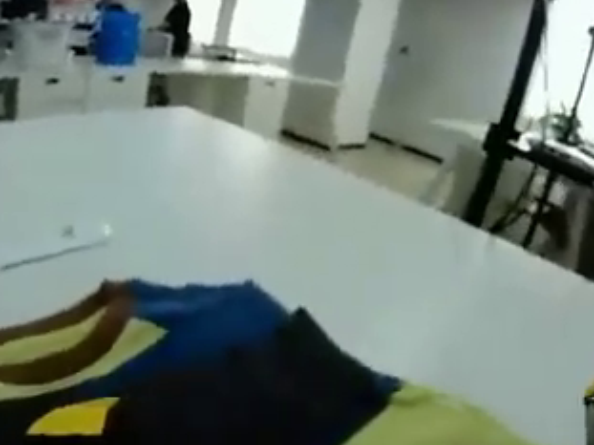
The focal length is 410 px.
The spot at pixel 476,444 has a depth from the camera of 20.2 cm.
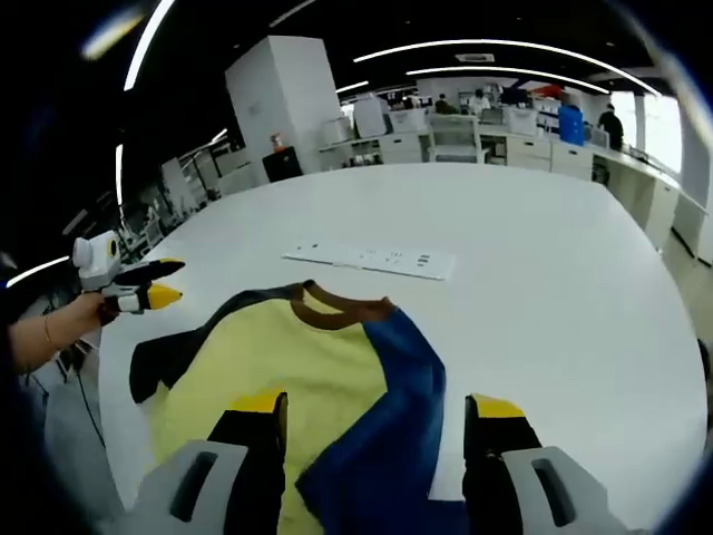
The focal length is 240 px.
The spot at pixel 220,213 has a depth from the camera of 98.0 cm.
